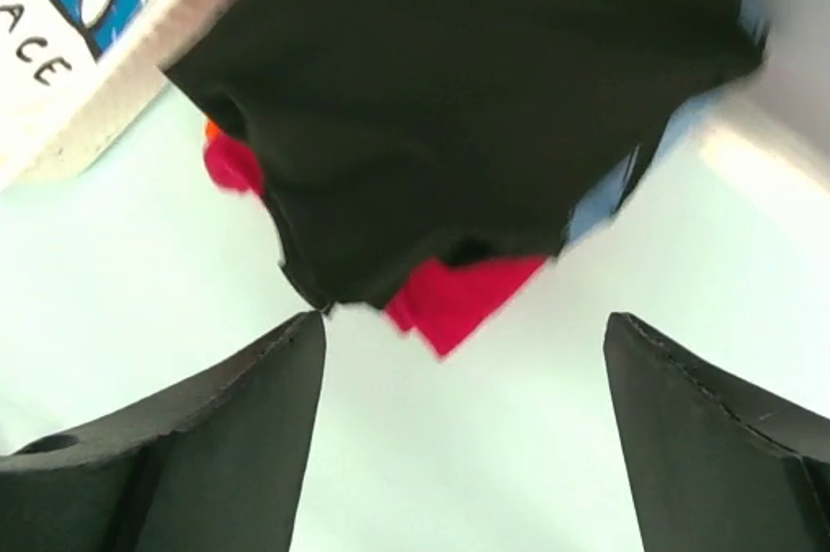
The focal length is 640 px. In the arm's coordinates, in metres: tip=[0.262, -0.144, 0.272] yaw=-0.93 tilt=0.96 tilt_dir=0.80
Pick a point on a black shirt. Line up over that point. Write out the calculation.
Black shirt: pixel (463, 67)
Spot straight below the gripper: (560, 300)
Gap right in the picture ≈ -0.026 m
Gap up in the picture ≈ 0.099 m
Picture right, in the arm's axes = (cos(yaw), sin(yaw)) = (cos(-0.93), sin(-0.93)) = (0.598, -0.802)
Picture up, in the arm's axes = (-sin(yaw), cos(yaw)) = (0.802, 0.598)
Move = gap right × picture right + gap up × picture up = -0.026 × (0.598, -0.802) + 0.099 × (0.802, 0.598) = (0.064, 0.080) m
Goal = tip + move = (0.262, -0.144) + (0.064, 0.080) = (0.326, -0.064) m
Length of the move = √(0.064² + 0.080²) = 0.102 m
Lined up before the move (within 0.02 m)? 0.102 ≥ 0.02, so no
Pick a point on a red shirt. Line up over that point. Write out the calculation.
Red shirt: pixel (466, 304)
Spot straight below the gripper: (560, 300)
Gap right in the picture ≈ -0.047 m
Gap up in the picture ≈ -0.001 m
Picture right, in the arm's axes = (cos(yaw), sin(yaw)) = (cos(-0.93), sin(-0.93)) = (0.598, -0.802)
Picture up, in the arm's axes = (-sin(yaw), cos(yaw)) = (0.802, 0.598)
Move = gap right × picture right + gap up × picture up = -0.047 × (0.598, -0.802) + (-0.001) × (0.802, 0.598) = (-0.029, 0.037) m
Goal = tip + move = (0.262, -0.144) + (-0.029, 0.037) = (0.233, -0.107) m
Length of the move = √((-0.029)² + 0.037²) = 0.047 m
Lined up before the move (within 0.02 m)? 0.047 ≥ 0.02, so no
